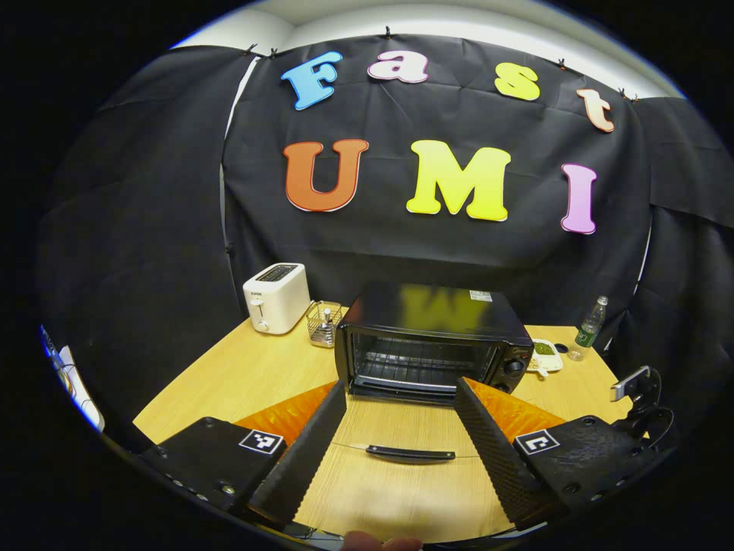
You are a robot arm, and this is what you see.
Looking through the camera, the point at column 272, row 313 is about 22.1 inches away.
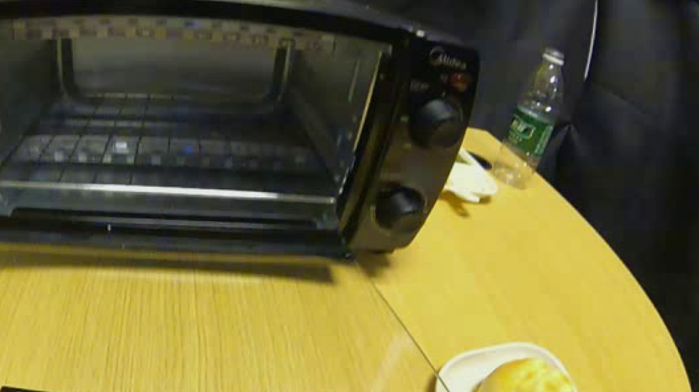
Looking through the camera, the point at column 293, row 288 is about 10.2 inches away.
